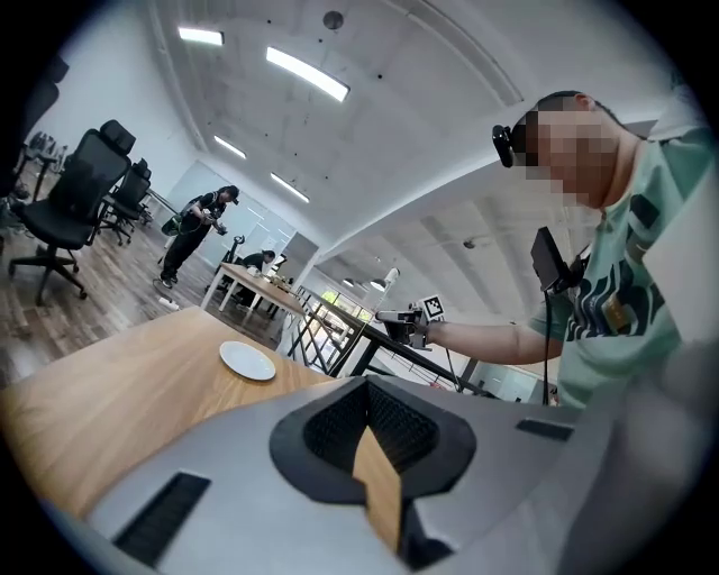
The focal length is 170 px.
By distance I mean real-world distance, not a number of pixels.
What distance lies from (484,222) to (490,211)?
231mm

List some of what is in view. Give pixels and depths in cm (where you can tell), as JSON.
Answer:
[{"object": "table", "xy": [114, 394]}, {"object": "plate", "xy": [248, 361], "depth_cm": 37.2}]

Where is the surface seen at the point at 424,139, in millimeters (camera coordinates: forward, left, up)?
(1955, -918, 2283)

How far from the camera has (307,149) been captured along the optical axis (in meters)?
3.32

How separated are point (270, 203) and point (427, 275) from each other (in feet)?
19.42

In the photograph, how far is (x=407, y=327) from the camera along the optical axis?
475 millimetres

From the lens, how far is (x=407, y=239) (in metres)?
4.77

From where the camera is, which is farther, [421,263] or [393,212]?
[421,263]

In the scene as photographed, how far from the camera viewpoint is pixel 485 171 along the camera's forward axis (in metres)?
0.78

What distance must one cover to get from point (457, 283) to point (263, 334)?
5.65 metres

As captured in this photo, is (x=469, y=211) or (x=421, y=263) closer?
(x=469, y=211)

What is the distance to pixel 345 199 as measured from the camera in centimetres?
457.3

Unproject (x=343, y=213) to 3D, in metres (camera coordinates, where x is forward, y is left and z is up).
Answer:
(5.273, 0.648, 2.564)

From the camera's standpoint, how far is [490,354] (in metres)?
0.39

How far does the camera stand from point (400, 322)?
1.560ft

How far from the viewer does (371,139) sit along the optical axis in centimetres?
241.1

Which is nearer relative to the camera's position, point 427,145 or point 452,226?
point 427,145

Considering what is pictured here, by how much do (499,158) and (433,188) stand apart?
0.56 metres
